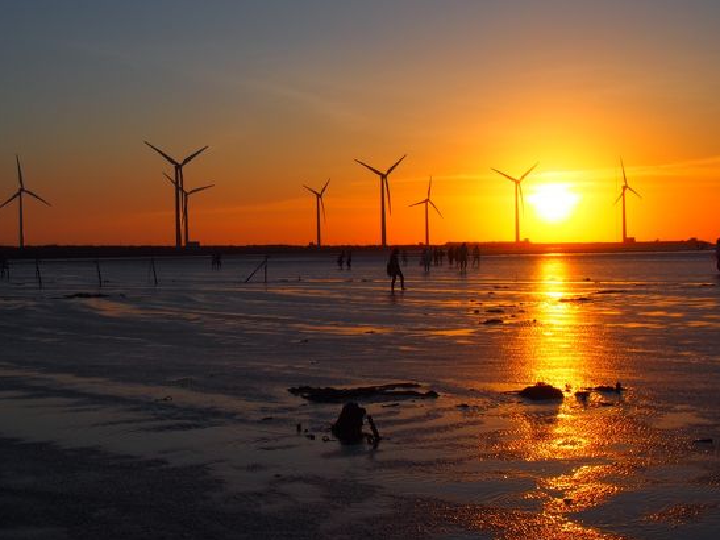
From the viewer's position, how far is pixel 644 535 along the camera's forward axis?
656 cm

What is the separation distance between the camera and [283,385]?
46.7 feet

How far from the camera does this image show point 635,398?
12.4 m

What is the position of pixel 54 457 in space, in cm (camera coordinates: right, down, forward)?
(-306, 188, 934)

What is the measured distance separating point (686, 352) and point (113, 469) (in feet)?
41.0

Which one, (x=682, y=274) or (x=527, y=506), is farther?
(x=682, y=274)

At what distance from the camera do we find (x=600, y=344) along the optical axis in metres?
19.6

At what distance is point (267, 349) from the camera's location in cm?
1955

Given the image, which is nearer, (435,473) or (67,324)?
(435,473)

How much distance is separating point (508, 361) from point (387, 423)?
6.36 metres

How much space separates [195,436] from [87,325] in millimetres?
17125

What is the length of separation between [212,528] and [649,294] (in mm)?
36503

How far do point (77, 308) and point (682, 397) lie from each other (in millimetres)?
26530

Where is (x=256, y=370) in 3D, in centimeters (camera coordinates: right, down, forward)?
(-179, 173, 1600)

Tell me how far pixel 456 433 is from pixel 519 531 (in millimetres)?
3591

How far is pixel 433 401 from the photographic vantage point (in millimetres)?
12526

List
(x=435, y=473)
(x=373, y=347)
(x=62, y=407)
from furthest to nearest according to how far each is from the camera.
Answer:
1. (x=373, y=347)
2. (x=62, y=407)
3. (x=435, y=473)

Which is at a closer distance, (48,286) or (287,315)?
(287,315)

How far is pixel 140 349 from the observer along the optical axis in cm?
1984

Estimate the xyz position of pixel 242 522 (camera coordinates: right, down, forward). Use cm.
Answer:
(-89, 192, 709)

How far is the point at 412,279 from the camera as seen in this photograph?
62.0 meters

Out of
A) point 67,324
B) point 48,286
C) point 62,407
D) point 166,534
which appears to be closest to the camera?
point 166,534

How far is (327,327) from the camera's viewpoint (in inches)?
990
